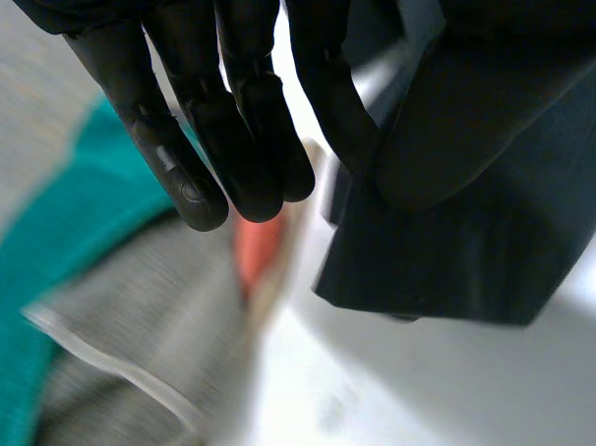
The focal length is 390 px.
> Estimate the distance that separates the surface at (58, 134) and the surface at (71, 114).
4 centimetres
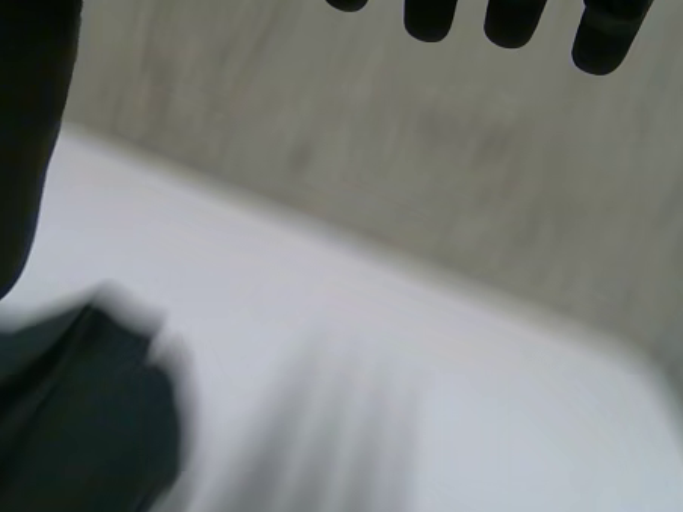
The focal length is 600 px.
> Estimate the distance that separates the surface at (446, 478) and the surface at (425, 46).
40 centimetres
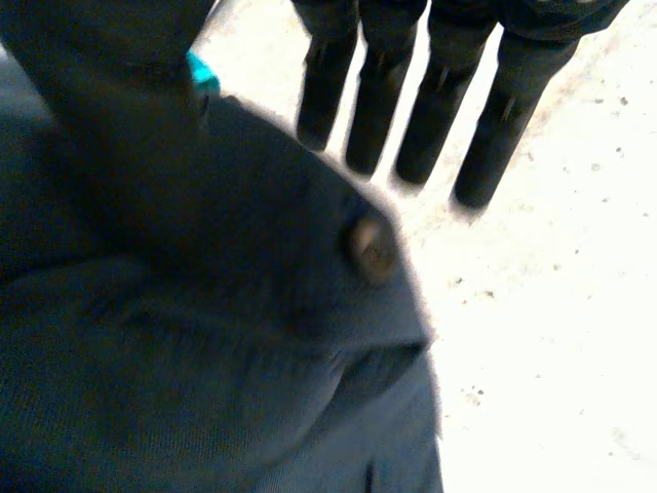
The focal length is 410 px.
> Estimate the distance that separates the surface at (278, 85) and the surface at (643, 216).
54 centimetres
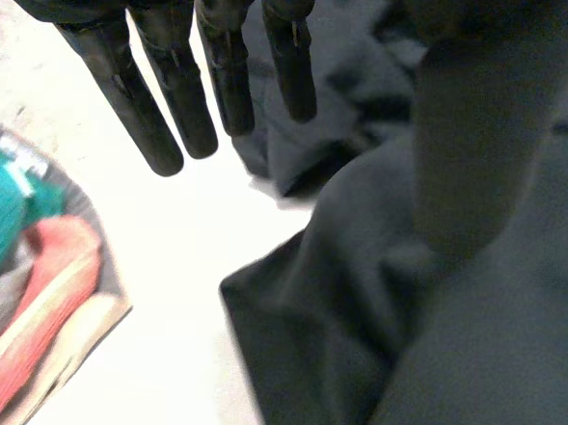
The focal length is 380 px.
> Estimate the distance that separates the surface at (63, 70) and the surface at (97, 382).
49 centimetres
